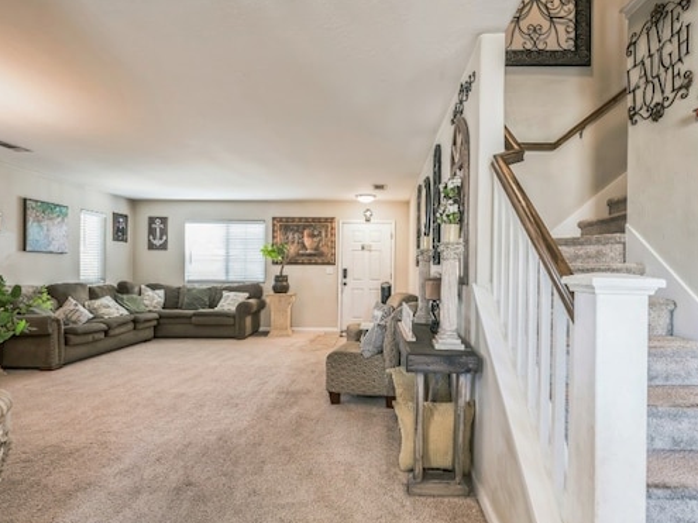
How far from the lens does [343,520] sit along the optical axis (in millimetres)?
2121

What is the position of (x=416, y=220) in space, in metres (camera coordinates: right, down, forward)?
(0.97, -0.58, 6.15)

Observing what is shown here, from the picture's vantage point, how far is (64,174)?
638 centimetres

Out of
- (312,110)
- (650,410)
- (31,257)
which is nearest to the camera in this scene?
(650,410)

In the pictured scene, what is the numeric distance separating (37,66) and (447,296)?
2.86 meters

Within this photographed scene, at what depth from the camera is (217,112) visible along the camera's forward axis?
11.8 ft

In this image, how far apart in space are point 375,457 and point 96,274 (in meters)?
6.65

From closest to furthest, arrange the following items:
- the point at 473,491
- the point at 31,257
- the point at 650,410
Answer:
the point at 650,410 → the point at 473,491 → the point at 31,257

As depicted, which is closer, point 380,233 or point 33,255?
point 33,255

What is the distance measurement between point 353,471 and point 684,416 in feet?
5.64

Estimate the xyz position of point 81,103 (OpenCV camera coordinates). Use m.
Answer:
(-2.01, -1.20, 3.49)

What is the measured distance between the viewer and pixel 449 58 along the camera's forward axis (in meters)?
2.57

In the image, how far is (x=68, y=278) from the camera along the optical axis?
22.9ft

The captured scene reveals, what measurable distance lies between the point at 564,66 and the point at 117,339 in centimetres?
641

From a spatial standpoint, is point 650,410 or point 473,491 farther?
point 473,491

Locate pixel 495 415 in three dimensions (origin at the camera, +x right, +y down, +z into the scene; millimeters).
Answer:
(676, 703, 1986)

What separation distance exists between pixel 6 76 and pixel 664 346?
4166 mm

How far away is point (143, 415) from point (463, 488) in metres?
2.58

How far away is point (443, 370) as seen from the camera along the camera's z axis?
7.44ft

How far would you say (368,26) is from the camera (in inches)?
88.4

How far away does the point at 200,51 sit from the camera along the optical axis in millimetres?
2583

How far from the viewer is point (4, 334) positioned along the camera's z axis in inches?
69.7

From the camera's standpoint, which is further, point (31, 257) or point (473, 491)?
point (31, 257)
